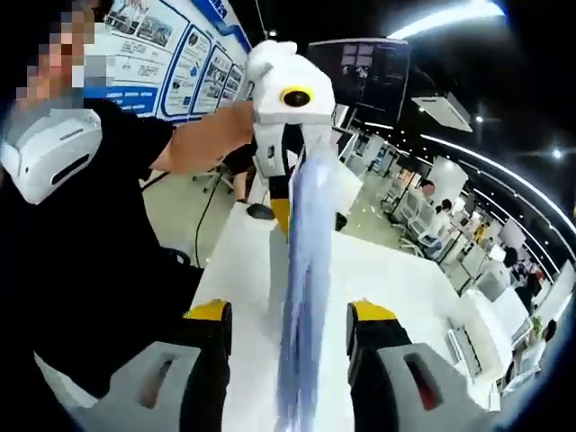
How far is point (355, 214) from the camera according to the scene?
341.3cm

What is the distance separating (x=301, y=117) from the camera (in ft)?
0.533

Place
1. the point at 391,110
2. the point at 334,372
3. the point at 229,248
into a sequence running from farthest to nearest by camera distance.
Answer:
the point at 391,110, the point at 229,248, the point at 334,372

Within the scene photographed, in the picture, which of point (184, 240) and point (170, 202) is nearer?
point (184, 240)

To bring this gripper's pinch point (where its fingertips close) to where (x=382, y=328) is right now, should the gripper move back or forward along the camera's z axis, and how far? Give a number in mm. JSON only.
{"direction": "back", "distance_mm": 58}

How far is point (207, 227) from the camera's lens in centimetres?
170.5

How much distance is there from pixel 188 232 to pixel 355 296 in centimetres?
153.2

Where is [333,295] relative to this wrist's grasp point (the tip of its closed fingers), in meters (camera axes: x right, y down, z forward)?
(0.102, 0.141, 0.320)

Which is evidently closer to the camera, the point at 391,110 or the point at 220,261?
the point at 220,261

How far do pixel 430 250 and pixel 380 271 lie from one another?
2793 mm

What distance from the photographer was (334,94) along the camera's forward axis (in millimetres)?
711

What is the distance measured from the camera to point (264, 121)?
16.7cm

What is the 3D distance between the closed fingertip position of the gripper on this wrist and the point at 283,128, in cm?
15.7

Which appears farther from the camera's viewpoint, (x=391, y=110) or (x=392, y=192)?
(x=392, y=192)

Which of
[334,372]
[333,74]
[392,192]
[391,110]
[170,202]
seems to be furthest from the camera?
[392,192]

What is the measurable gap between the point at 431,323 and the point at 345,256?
1.383 ft

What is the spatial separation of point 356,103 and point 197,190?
2.067m

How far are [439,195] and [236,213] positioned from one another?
6577 mm

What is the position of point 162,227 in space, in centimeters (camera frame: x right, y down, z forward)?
(-115.1, 7.7, 144.9)

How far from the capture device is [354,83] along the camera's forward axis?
60.4 cm

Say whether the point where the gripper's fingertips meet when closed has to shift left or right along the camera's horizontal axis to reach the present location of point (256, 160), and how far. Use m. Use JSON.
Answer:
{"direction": "left", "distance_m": 0.043}

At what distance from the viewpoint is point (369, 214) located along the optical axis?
12.183ft

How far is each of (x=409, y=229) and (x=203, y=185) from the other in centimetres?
334.0

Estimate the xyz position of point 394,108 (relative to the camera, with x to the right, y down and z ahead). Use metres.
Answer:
(0.377, -0.394, 0.515)

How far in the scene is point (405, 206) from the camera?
3195 millimetres

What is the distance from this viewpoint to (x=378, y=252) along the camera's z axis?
2.416 feet

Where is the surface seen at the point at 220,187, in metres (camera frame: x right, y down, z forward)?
(-0.911, -0.418, 2.407)
